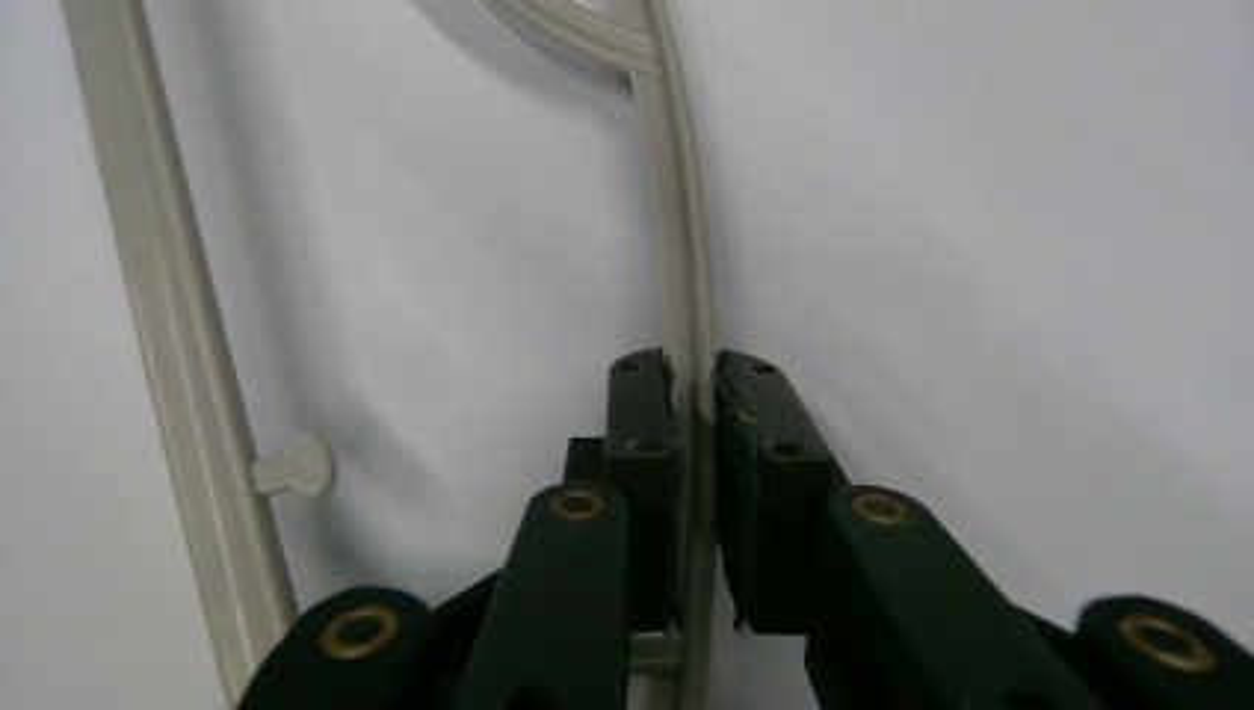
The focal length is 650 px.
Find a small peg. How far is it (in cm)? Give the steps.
Position in the image: (297, 468)
Edges: (252, 464), (335, 464)
Span in the image = 335 - 252 = 83 px
True span ≈ 1.1 cm
Distance = focal length * true span / span in the image = 650 * 1.1 / 83 = 8.6 cm
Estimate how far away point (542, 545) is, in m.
0.07
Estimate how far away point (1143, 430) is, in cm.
13.6
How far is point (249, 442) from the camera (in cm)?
8.9
